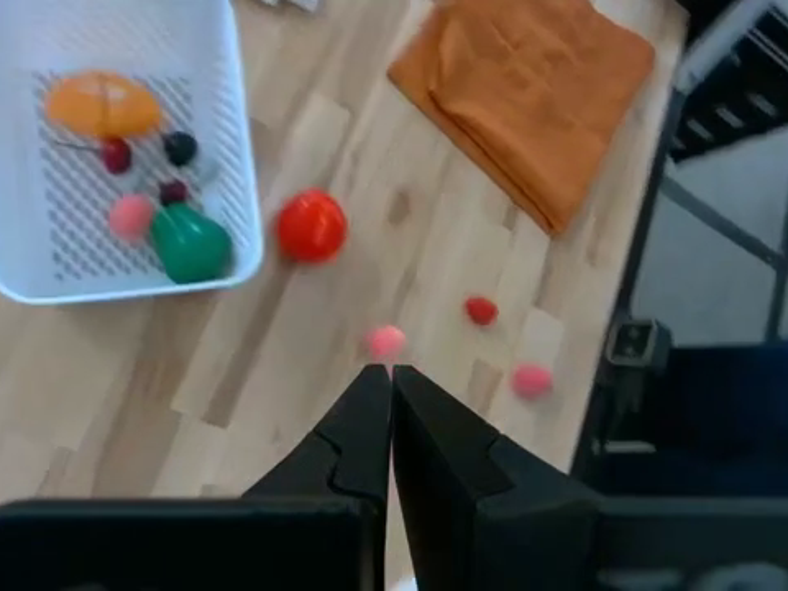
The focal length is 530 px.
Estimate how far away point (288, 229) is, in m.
0.395
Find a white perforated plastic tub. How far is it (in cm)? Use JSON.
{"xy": [56, 261], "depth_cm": 36.0}
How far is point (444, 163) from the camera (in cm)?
48.3
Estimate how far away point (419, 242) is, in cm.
46.6
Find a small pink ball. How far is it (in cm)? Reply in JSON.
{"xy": [133, 212], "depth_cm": 35.6}
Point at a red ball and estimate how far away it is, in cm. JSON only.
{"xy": [311, 220], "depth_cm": 39.3}
